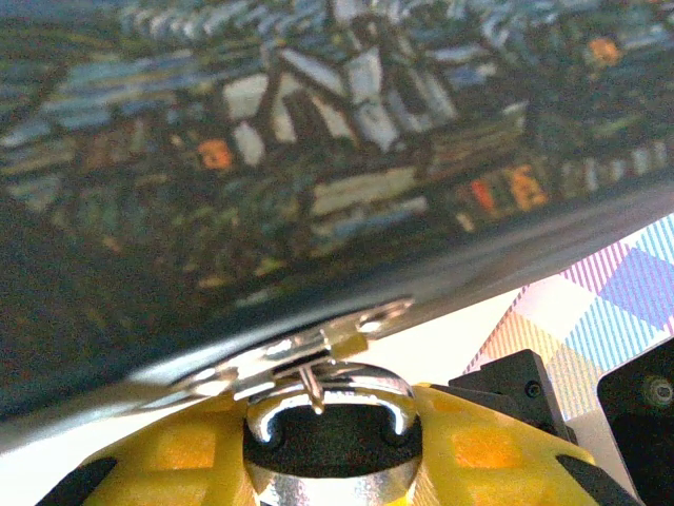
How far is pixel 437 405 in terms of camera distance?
80 millimetres

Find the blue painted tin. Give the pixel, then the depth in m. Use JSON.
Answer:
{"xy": [316, 138], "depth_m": 0.057}

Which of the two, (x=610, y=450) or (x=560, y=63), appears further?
(x=610, y=450)

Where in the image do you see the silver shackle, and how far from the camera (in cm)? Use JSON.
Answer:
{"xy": [335, 387], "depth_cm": 7.0}

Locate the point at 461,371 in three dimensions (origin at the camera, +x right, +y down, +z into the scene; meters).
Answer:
(0.202, 0.181, 0.637)

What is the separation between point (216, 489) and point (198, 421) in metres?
0.020

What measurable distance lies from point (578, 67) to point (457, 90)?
19 mm

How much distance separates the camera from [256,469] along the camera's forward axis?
7.0cm

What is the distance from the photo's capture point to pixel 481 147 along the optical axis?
5.6cm

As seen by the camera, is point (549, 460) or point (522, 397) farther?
point (522, 397)

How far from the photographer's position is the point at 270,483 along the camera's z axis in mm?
71

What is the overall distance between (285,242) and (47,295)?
2.9 cm

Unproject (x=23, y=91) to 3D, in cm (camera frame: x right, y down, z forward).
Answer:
(-4.1, -2.2, 5.5)

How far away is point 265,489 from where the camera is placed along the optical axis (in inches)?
2.83

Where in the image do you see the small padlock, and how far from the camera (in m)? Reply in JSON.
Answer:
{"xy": [332, 434], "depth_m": 0.072}

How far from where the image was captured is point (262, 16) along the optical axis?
6.2 cm

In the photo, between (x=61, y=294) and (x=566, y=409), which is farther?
(x=566, y=409)

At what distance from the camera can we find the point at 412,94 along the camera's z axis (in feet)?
0.194

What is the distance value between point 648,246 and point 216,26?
2.372 ft

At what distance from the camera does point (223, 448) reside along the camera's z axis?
0.066m
